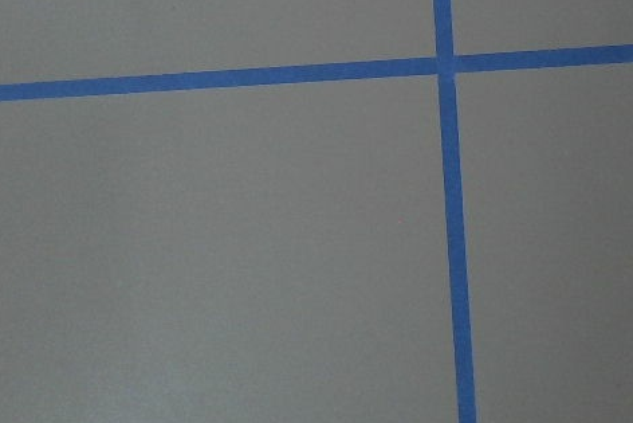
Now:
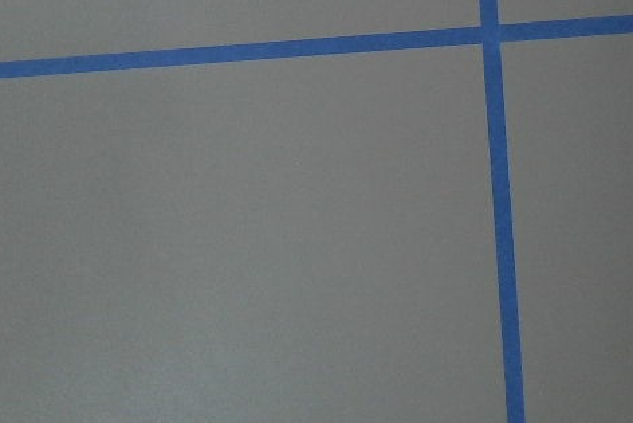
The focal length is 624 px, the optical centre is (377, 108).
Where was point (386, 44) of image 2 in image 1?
[344, 74]
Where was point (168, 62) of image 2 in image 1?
[126, 88]
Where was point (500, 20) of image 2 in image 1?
[456, 52]
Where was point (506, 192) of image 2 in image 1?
[460, 221]
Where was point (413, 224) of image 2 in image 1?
[368, 253]
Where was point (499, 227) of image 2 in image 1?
[453, 256]
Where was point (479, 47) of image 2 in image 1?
[434, 78]
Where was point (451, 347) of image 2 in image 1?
[404, 374]
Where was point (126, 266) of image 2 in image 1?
[83, 291]
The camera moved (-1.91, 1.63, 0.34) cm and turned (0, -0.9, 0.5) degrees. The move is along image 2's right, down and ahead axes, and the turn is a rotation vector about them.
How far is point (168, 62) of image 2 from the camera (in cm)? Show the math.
Same point in image 1: (126, 88)
Lens distortion: small
Without the rotation = (126, 88) rotated by (0, 0.9, -0.5) degrees = (137, 90)
Shift in x = 137 - 168 = -31 px
Pixels from centre = 137 - 377 = -240 px
Depth = (focal length · move right - pixels from centre · move ahead) / shift = (624 · (-1.91) - (-240) · 0.34) / (-31) = (-1191.84 - (-81.6)) / (-31) = -1110.24 / (-31) = 35.8 cm
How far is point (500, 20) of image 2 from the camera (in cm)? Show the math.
Same point in image 1: (456, 52)
Lens distortion: small
Without the rotation = (456, 52) rotated by (0, 0.9, -0.5) degrees = (465, 51)
Shift in x = 465 - 500 = -35 px
Pixels from centre = 465 - 377 = 88 px
Depth = (focal length · move right - pixels from centre · move ahead) / shift = (624 · (-1.91) - 88 · 0.34) / (-35) = (-1191.84 - 29.92) / (-35) = -1221.76 / (-35) = 34.9 cm
